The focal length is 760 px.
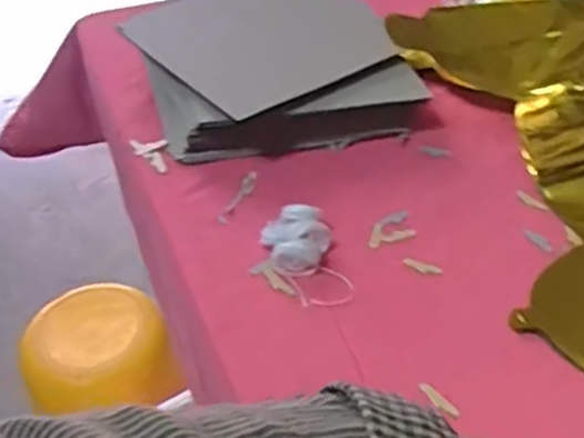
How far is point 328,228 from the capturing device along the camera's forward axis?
0.54 metres

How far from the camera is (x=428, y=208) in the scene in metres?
0.58

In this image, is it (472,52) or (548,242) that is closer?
(548,242)

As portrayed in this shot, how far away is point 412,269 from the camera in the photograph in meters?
0.53

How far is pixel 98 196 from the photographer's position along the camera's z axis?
5.588 ft

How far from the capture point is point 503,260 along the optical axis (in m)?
0.54

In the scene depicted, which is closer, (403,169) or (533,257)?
(533,257)

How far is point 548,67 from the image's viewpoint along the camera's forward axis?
0.66 meters

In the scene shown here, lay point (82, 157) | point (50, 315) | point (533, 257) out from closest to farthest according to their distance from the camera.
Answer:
point (533, 257) → point (50, 315) → point (82, 157)

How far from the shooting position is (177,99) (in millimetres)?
600

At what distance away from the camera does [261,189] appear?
58.0 centimetres

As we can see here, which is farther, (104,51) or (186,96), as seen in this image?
(104,51)

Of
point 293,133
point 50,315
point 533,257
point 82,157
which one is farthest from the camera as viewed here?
point 82,157

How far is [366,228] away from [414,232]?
3.6 cm

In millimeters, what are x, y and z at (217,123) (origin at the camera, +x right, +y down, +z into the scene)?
(-56, -72, 577)

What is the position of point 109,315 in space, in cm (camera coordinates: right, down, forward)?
(-26.5, 14.0, 111.5)

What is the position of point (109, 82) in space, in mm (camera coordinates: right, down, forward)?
(-163, -122, 687)

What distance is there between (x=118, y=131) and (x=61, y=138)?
26.3 centimetres

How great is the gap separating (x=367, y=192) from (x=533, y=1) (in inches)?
10.07

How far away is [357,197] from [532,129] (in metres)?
0.17

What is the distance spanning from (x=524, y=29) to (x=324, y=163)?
228 mm

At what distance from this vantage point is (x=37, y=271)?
1655 millimetres

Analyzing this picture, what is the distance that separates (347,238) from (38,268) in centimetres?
126.8
